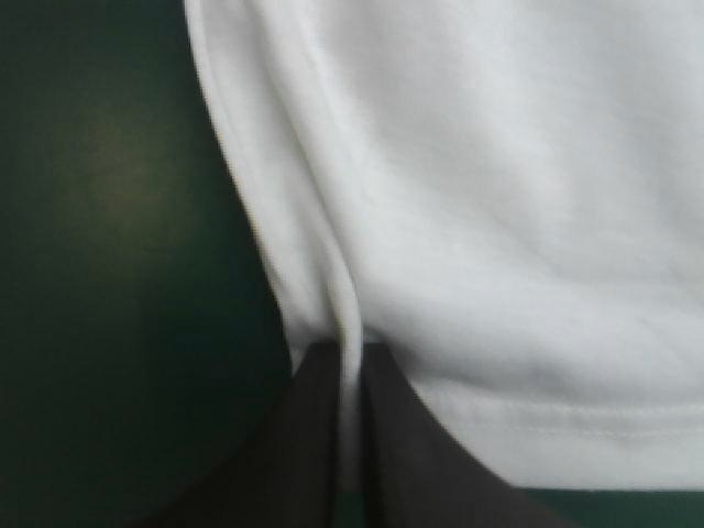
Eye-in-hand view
Depth to point (330,223), please. I need it in cm.
Its depth is about 11.3 centimetres.

Between point (639,136) and point (696,196), what's the distance? I need it in cm.
1.6 centimetres or so.

Compute the depth of point (315,25) in camera coordinates. I need it in cm.
Roughly 10.8 centimetres.

Compare point (492,246) with point (330,465): which one is closer to the camera?
Point (330,465) is closest.

Tell me the distance between point (315,25) and point (492,246). I need it in cm.
Straight line: 5.8 centimetres.

